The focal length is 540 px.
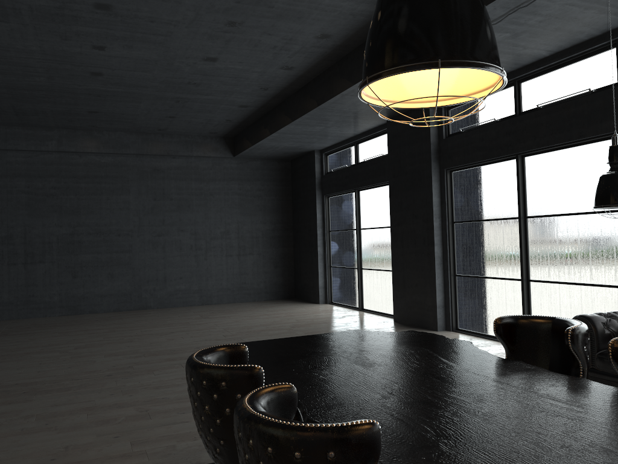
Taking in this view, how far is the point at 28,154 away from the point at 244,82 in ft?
20.2

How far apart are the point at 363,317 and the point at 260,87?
4.85m

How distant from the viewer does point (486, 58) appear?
6.74 feet

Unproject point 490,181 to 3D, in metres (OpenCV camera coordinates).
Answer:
(2.72, -0.68, 8.03)

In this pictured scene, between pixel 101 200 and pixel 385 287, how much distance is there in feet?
23.3

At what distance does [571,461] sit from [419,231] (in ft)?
25.9

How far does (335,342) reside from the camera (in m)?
3.28

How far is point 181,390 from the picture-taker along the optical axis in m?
5.71

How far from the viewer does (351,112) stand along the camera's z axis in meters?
9.48

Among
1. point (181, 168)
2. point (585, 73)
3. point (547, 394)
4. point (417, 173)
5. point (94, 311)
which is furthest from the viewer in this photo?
point (181, 168)

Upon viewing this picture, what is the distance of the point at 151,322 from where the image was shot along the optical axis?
10.9m

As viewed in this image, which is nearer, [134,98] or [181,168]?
[134,98]

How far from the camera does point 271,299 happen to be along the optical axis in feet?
47.4

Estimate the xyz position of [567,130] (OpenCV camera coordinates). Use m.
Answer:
(3.20, -1.19, 6.63)

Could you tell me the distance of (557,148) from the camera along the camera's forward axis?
6.88 m

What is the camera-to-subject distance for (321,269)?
43.4 ft

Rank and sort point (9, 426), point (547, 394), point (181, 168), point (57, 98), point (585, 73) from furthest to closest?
point (181, 168)
point (57, 98)
point (585, 73)
point (9, 426)
point (547, 394)

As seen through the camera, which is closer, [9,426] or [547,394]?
[547,394]

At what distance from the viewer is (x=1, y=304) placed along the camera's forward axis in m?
11.9

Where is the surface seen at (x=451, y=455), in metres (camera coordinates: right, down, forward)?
(0.40, 0.65, 1.52)

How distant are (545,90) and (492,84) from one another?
539 cm

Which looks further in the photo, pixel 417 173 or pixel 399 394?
pixel 417 173

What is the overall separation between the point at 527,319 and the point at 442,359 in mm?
585
